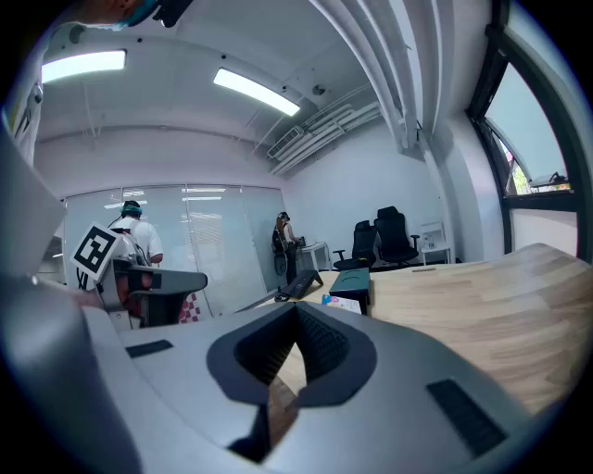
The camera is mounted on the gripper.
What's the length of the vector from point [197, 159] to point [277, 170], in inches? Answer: ~71.9 in
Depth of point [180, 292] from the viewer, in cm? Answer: ~13.9 cm
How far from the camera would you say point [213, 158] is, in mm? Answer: ~2447 mm
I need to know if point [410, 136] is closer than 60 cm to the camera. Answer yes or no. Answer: No
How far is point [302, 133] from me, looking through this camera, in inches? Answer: ~93.7 in
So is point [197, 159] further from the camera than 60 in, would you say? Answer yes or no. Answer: Yes
